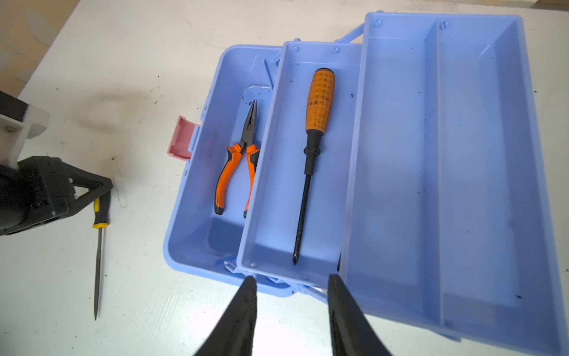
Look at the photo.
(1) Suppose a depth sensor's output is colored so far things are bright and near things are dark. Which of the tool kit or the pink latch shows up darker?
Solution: the tool kit
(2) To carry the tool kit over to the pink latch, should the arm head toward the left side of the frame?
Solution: yes
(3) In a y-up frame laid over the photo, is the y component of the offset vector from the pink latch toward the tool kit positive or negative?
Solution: negative
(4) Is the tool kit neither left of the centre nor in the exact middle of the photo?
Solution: yes
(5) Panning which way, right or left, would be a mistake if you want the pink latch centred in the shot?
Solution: right
